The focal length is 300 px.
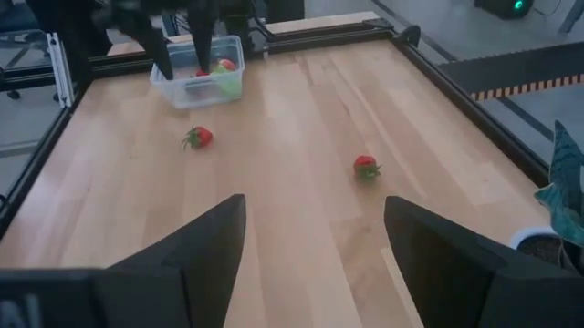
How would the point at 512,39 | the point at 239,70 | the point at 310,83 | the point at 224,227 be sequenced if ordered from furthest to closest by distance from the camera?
the point at 512,39
the point at 310,83
the point at 239,70
the point at 224,227

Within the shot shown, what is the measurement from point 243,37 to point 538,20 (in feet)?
11.198

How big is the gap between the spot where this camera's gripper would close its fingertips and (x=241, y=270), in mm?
266

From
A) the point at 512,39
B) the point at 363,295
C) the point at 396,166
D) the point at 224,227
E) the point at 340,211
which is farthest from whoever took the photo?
the point at 512,39

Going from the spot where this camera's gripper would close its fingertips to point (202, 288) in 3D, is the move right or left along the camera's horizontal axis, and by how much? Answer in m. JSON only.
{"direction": "left", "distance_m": 0.031}

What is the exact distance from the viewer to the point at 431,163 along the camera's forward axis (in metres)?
0.442

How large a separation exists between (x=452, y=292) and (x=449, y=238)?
0.50 inches

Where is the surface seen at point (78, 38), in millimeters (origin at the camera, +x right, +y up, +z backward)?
(-465, 270, -644)

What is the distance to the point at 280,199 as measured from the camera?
0.412 meters

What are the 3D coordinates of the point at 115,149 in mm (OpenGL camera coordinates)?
(-301, 21, -506)

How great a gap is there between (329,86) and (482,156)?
30.3 centimetres

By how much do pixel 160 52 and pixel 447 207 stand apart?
43.6 centimetres

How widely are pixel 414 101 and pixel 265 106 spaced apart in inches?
11.03

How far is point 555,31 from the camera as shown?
8.544ft

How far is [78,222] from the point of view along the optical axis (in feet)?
1.318

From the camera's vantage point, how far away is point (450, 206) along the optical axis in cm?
38.7

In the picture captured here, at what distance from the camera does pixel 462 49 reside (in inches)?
98.22

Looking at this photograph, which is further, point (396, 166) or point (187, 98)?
point (187, 98)

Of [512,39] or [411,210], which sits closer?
[411,210]

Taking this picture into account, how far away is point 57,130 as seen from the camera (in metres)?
0.546

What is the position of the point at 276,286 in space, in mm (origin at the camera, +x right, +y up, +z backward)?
(-17, -138, -327)

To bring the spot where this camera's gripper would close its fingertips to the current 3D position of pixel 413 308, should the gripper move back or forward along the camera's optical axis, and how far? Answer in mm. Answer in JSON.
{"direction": "forward", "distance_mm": 194}

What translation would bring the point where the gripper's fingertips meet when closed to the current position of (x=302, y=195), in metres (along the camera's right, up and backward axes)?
(0.005, -0.028, -0.305)

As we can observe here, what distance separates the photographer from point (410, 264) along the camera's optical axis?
8.9cm

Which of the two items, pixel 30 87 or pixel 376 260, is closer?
pixel 376 260

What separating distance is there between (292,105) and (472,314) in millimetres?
525

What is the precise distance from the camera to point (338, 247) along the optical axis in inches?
14.03
